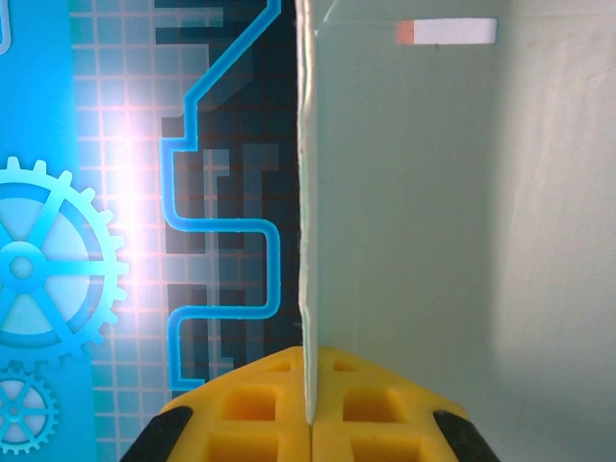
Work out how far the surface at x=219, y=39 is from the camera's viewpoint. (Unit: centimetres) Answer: 46.1 cm
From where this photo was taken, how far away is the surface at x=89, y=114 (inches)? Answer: 18.7 in
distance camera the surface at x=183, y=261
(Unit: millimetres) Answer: 493 mm
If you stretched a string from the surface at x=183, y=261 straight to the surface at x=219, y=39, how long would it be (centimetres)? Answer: 28.4 cm
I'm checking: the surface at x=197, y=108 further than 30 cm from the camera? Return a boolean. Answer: True
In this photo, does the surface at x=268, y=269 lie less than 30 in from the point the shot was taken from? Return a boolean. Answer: True
